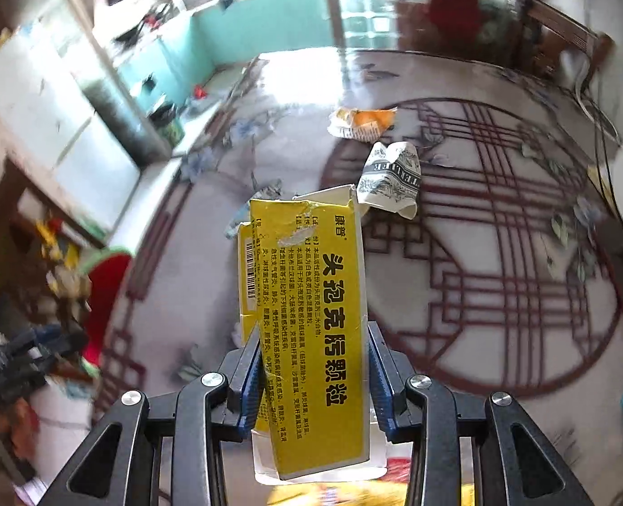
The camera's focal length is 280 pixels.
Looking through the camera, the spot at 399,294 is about 238 millimetres away.
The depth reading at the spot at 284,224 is 97 millimetres.
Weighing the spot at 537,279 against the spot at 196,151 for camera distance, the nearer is the spot at 537,279.
